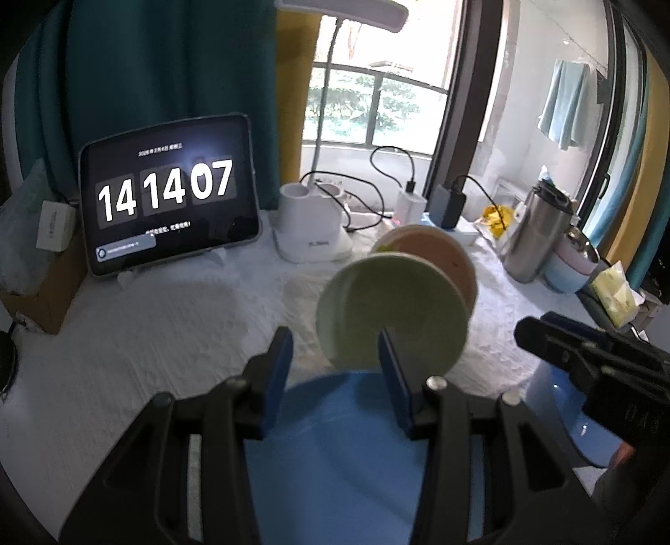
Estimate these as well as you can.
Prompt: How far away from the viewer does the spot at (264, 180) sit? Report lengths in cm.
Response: 35.0 centimeters

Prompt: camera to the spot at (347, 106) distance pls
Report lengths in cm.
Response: 161.5 centimeters

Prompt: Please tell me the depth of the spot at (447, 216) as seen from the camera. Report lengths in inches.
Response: 15.0 inches

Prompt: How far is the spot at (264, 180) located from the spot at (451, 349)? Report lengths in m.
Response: 0.323 meters

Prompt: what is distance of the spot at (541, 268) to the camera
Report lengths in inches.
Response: 13.2 inches

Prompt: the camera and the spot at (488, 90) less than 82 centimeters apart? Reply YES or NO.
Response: YES

